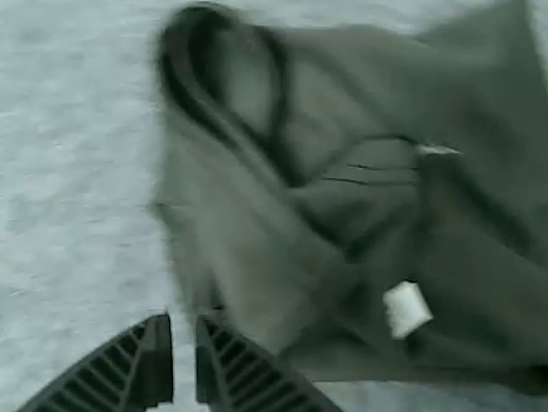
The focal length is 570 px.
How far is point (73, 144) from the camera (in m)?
0.285
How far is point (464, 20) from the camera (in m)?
0.255
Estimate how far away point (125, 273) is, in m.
0.263
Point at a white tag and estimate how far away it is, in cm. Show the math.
Position in the image: (405, 306)
Endpoints: (394, 289), (415, 330)
Apparent size = √((415 - 394)² + (330 - 289)²) = 46 px
Actual size ≈ 1.8 cm
Distance from the camera = focal length × actual size / apparent size = 570 × 1.8 / 46 = 22.3 cm
